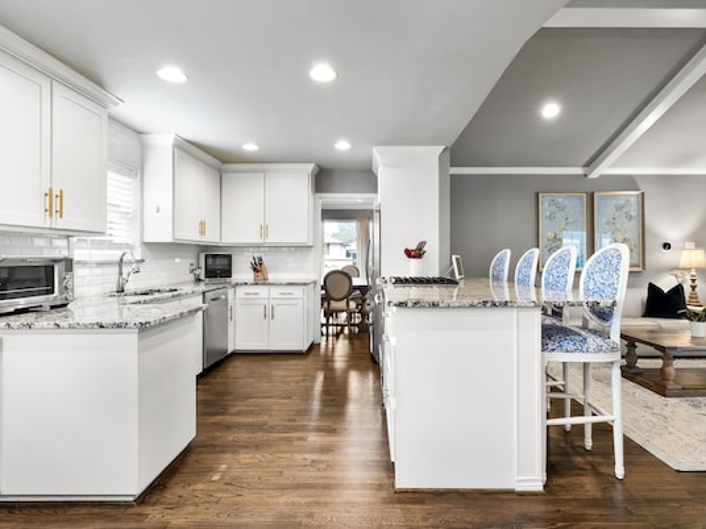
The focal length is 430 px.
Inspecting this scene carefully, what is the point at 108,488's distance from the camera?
1970 millimetres

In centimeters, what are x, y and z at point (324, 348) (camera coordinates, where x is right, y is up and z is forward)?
(-35, -106, 543)

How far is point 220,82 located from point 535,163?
418cm

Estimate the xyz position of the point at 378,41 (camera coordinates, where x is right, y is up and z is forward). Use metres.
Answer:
(0.14, 1.19, 2.26)

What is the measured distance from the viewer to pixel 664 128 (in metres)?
4.69

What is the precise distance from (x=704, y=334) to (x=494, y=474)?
9.41 feet

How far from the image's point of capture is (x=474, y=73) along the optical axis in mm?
2609

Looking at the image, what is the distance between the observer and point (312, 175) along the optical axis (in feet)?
17.5

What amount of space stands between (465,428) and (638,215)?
4.95m

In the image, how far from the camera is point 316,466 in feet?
7.59

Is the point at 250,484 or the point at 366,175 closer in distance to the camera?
the point at 250,484

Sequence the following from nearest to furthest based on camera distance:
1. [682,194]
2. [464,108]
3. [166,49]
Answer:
[166,49]
[464,108]
[682,194]

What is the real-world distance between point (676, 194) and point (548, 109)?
262 cm

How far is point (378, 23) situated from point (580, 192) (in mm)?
4499

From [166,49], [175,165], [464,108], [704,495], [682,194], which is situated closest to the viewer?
[704,495]

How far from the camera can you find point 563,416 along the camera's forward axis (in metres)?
2.87

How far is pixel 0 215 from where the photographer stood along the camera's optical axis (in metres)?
2.17

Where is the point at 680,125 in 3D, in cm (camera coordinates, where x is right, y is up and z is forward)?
(373, 158, 464)

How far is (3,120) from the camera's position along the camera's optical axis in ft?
7.16

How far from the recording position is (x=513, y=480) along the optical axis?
6.54 feet

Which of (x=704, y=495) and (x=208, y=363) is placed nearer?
(x=704, y=495)

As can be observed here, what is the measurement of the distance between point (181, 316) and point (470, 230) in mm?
4259

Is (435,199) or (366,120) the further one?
(435,199)
